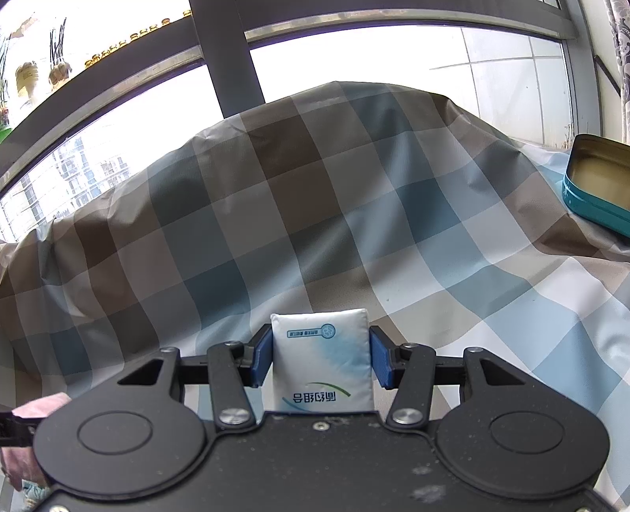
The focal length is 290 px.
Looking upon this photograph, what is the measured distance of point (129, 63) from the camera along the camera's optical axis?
1.172 ft

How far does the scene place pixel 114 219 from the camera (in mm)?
285

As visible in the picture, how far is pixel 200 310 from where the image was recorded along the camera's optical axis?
1.024ft

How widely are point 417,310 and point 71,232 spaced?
0.422 metres

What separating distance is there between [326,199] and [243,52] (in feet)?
0.934

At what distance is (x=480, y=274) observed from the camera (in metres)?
0.265

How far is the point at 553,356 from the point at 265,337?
19.5 centimetres

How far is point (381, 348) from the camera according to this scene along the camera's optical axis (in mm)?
107

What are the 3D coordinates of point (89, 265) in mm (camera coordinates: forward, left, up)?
(289, 281, -11)

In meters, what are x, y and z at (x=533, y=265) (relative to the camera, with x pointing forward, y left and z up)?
(0.239, -0.220, -0.009)

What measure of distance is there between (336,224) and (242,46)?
0.323 m

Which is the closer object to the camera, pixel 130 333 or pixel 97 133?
pixel 130 333

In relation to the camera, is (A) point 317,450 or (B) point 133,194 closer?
(A) point 317,450

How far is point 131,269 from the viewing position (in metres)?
0.293

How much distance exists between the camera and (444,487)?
34 millimetres

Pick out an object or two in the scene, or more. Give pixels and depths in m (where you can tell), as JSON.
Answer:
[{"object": "open teal tin", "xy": [592, 196]}, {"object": "white tissue pack", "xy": [321, 362], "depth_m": 0.122}]

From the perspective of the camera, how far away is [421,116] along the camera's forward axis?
34.0 centimetres
